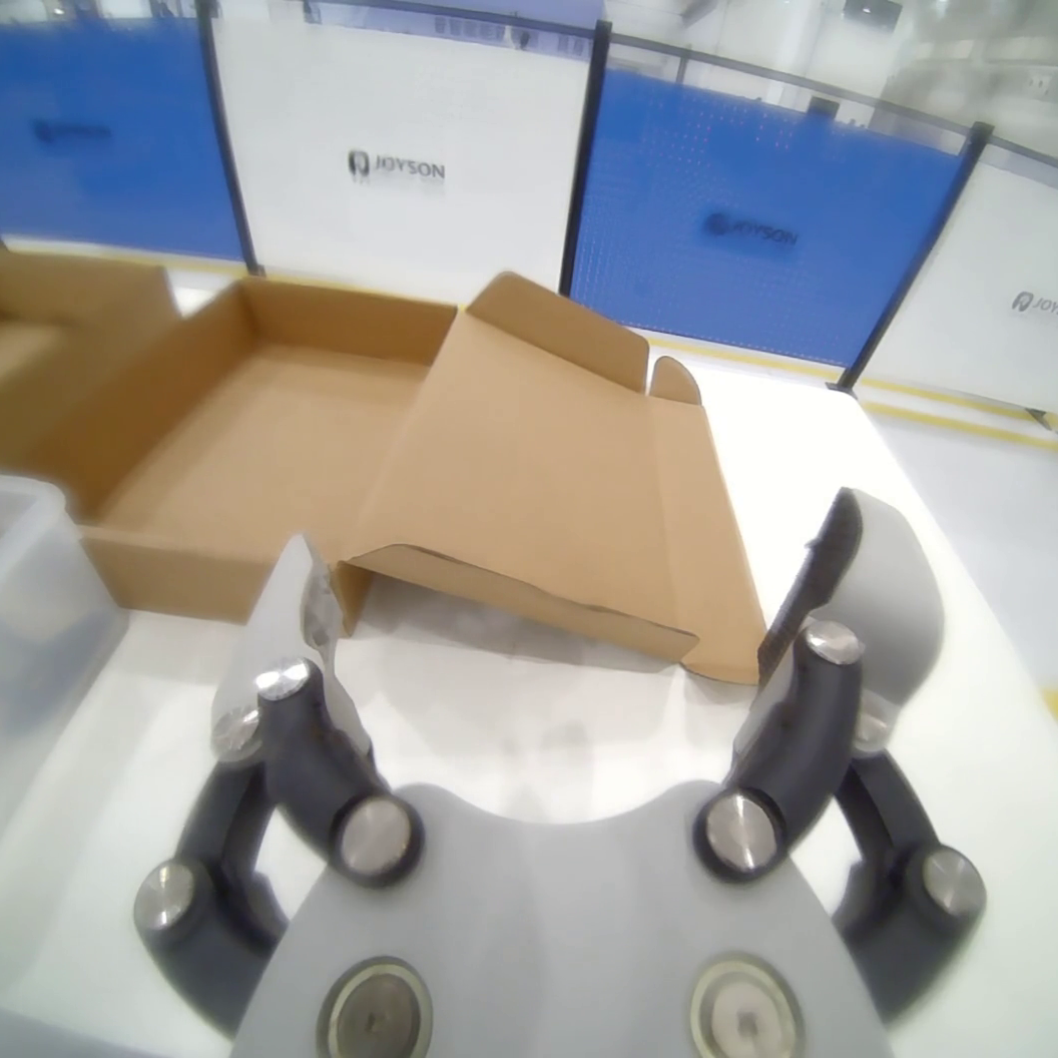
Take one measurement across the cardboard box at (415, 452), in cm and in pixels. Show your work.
Physical size ≈ 48.5 cm
Endpoints: (76, 411), (725, 490)
Size in the image = √((725 - 76)² + (490 - 411)²) = 654 px
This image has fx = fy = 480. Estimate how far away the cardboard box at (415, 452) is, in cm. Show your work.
Depth = focal length × physical size / size in the image = 480 × 48.5 / 654 = 35.6 cm
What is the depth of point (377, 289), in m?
2.358
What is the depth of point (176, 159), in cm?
196.3
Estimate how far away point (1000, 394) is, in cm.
251.5
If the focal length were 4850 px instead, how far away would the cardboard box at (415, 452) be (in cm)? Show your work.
Depth = focal length × physical size / size in the image = 4850 × 48.5 / 654 = 359.7 cm
